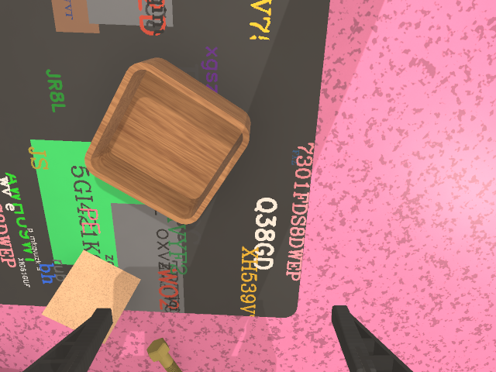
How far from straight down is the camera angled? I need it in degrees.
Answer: Roughly 23 deg.
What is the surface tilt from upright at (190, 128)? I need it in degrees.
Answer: Roughly 90 deg.
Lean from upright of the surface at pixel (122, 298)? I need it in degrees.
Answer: Roughly 45 deg.
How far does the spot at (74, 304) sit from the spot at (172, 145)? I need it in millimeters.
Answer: Roughly 166 mm.
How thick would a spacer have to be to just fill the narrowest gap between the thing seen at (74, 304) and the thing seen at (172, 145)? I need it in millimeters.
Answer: Roughly 96 mm.
